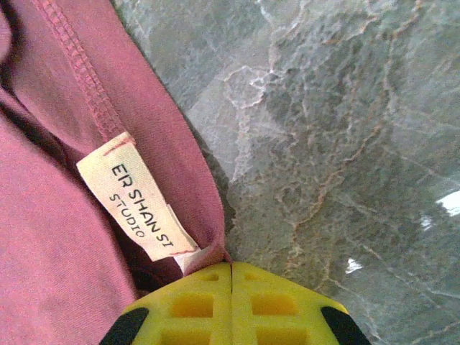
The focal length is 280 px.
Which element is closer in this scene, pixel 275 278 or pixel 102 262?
pixel 275 278

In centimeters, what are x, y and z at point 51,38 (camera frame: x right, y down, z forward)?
(-5.6, -4.1, 8.6)

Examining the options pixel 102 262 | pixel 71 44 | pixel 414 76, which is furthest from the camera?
pixel 102 262

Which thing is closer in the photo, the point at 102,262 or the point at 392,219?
the point at 392,219

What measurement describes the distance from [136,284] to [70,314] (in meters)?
0.040

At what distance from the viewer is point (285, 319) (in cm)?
5.9

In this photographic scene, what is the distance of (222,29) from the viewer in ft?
0.229

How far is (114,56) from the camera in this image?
8.1cm

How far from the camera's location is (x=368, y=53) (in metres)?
0.062

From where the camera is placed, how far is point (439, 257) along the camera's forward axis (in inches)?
2.81

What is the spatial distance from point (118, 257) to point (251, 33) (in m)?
0.088

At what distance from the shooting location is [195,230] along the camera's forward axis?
9.0cm

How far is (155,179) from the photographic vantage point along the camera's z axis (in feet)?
0.292

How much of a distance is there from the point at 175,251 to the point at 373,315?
0.210 ft

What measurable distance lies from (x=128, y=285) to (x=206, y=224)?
44mm

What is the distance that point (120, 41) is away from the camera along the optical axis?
7.9cm

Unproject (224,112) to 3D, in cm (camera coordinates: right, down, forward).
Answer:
(-0.2, -1.6, 7.7)
